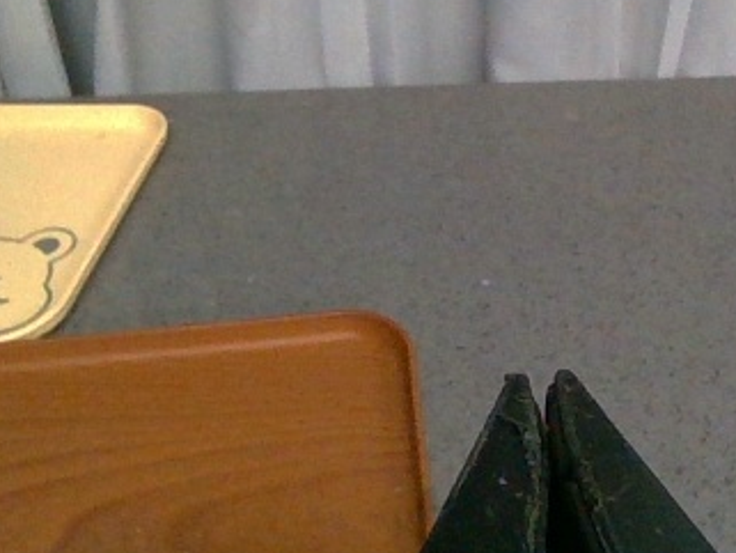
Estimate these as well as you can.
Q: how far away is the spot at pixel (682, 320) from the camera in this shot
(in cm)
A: 44.5 cm
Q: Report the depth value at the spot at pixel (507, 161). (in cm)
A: 56.9 cm
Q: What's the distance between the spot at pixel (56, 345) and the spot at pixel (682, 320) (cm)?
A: 30.3 cm
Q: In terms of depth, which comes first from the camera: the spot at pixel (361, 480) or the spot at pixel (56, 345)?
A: The spot at pixel (361, 480)
